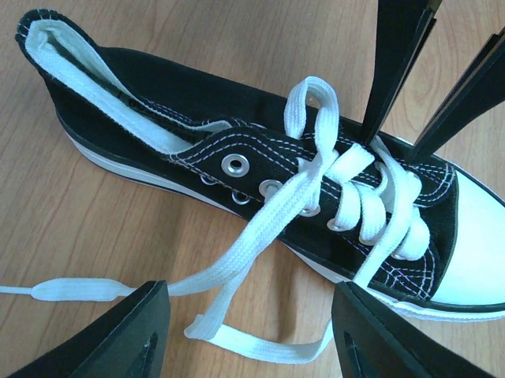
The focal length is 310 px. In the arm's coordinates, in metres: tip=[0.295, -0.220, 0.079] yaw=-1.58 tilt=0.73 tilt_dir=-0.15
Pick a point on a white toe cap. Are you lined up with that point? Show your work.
White toe cap: pixel (474, 279)
Going straight down, the gripper lands at: (234, 293)
Gap right in the picture ≈ 0.103 m
Gap up in the picture ≈ 0.007 m
Picture right, in the arm's axes = (cos(yaw), sin(yaw)) = (cos(-1.58), sin(-1.58)) = (-0.009, -1.000)
Picture up, in the arm's axes = (-sin(yaw), cos(yaw)) = (1.000, -0.009)
Move = gap right × picture right + gap up × picture up = 0.103 × (-0.009, -1.000) + 0.007 × (1.000, -0.009) = (0.006, -0.103) m
Target = tip + move = (0.295, -0.220) + (0.006, -0.103) = (0.301, -0.323) m
Length of the move = √(0.006² + (-0.103)²) = 0.103 m
Lined up (within 0.02 m)? 0.103 ≥ 0.02, so no
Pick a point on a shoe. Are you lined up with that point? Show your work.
Shoe: pixel (274, 161)
Going straight down, the gripper lands at: (234, 293)
Gap right in the picture ≈ 0.008 m
Gap up in the picture ≈ 0.047 m
Picture right, in the arm's axes = (cos(yaw), sin(yaw)) = (cos(-1.58), sin(-1.58)) = (-0.009, -1.000)
Picture up, in the arm's axes = (-sin(yaw), cos(yaw)) = (1.000, -0.009)
Move = gap right × picture right + gap up × picture up = 0.008 × (-0.009, -1.000) + 0.047 × (1.000, -0.009) = (0.047, -0.008) m
Target = tip + move = (0.295, -0.220) + (0.047, -0.008) = (0.342, -0.228) m
Length of the move = √(0.047² + (-0.008)²) = 0.048 m
Lined up (within 0.02 m)? 0.048 ≥ 0.02, so no
